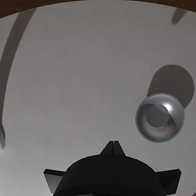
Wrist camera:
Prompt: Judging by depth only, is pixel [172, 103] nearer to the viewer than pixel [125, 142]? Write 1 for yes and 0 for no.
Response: 1

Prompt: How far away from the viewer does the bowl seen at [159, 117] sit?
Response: 24.7cm

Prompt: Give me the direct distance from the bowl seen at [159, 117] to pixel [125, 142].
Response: 8.7cm

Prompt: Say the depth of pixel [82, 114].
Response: 28.6cm

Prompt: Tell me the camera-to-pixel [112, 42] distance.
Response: 26.6cm

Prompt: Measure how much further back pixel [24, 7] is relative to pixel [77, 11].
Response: 38.0cm

